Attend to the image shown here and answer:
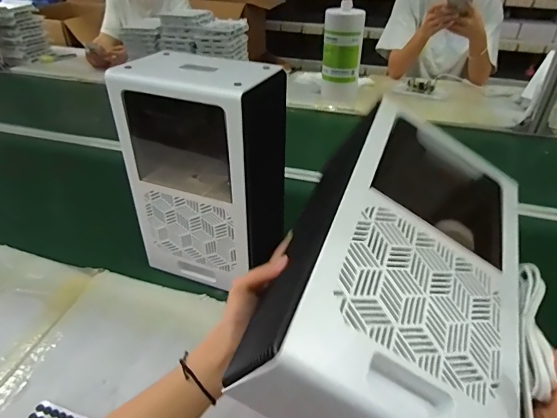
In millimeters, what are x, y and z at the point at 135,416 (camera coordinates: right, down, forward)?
(-132, 191, 364)

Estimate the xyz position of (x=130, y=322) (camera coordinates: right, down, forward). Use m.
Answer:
(-0.221, 0.171, 0.594)

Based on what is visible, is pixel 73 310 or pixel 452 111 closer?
pixel 73 310

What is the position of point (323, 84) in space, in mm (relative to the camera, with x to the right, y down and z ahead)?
(160, -436, 1379)

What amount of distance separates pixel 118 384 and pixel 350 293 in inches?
15.47

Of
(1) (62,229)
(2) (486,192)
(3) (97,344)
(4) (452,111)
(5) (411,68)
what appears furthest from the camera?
(5) (411,68)

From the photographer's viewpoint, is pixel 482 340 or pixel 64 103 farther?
pixel 64 103

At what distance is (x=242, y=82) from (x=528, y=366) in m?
0.42

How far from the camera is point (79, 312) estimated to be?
0.62m

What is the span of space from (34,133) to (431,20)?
49.81 inches

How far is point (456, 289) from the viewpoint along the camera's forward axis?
1.128 ft

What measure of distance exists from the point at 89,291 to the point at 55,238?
0.50 m

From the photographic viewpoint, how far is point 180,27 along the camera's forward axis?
4.609ft

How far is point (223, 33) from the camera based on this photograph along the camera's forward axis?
4.501 ft

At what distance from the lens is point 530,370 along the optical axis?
32.7cm

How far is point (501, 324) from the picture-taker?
13.56 inches

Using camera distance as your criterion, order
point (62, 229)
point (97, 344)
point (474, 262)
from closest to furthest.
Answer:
1. point (474, 262)
2. point (97, 344)
3. point (62, 229)

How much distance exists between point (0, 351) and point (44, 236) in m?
0.55

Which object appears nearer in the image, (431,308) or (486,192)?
(431,308)

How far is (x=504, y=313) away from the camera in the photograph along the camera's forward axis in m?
0.35

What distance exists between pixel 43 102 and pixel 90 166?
66.2 cm

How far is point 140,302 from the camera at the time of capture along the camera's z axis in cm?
62.7

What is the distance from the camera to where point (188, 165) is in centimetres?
59.8
